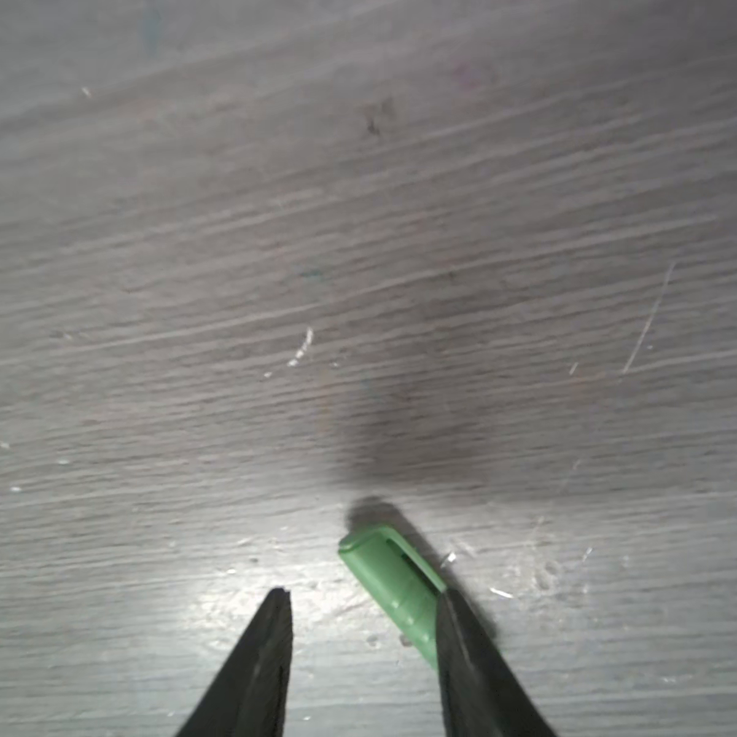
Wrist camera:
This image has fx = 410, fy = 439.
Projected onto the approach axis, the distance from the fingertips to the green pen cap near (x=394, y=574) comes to 17 mm.
